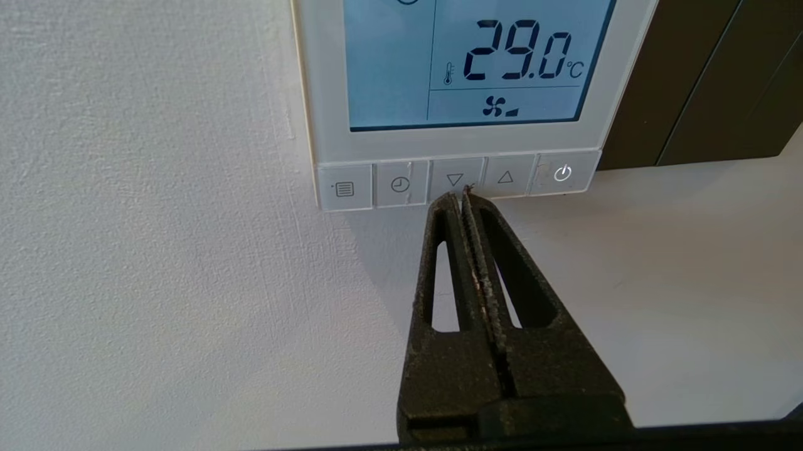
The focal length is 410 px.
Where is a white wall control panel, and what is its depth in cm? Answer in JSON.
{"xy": [464, 141], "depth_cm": 11.3}
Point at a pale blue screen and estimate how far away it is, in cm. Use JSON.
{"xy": [389, 62], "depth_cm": 9.6}
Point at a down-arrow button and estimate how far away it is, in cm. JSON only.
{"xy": [455, 179], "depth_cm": 11.8}
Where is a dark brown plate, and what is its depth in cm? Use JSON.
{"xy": [702, 82], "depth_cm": 12.2}
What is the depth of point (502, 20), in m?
0.095
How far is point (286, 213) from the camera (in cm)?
13.5
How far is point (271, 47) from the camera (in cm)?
10.4
